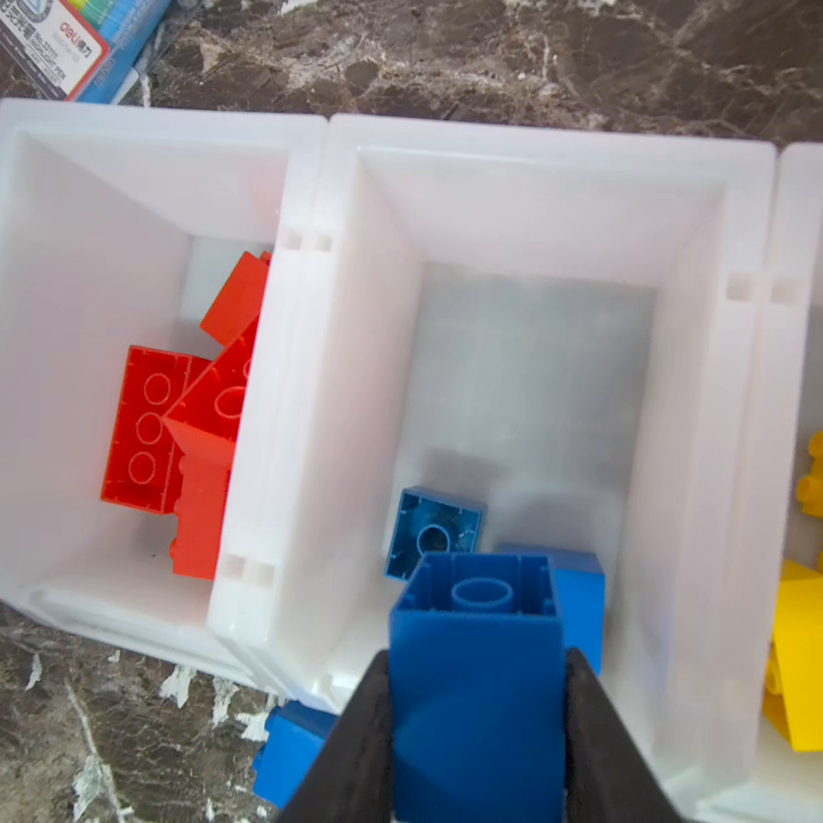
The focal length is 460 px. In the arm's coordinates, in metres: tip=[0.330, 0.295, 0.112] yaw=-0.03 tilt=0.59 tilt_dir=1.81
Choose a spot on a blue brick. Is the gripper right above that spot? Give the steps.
Blue brick: pixel (476, 698)
Going straight down, the gripper lands at: (471, 675)
Error right in the picture ~ 0.004 m
Error up in the picture ~ 0.004 m
Picture right, in the arm's axes = (cos(yaw), sin(yaw)) = (cos(-0.03), sin(-0.03)) = (1.000, -0.030)
Picture up, in the arm's axes = (-sin(yaw), cos(yaw)) = (0.030, 1.000)
Move = error right * picture right + error up * picture up = 0.004 * (1.000, -0.030) + 0.004 * (0.030, 1.000) = (0.004, 0.004) m
Goal = tip + move = (0.330, 0.295) + (0.004, 0.004) = (0.334, 0.299) m
Distance to move = sqrt(0.004**2 + 0.004**2) = 0.006 m
Lined up (within 0.02 m)? 0.006 < 0.02, so yes
